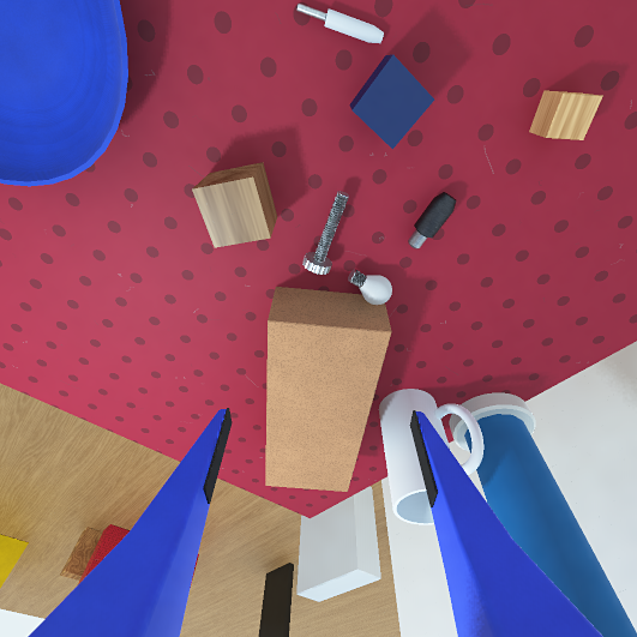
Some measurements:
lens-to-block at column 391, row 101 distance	0.21m.
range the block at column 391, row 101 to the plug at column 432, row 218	0.09m.
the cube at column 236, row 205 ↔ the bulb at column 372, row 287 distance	0.13m.
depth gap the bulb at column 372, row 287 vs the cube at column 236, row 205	0.06m.
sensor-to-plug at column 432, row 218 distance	0.27m.
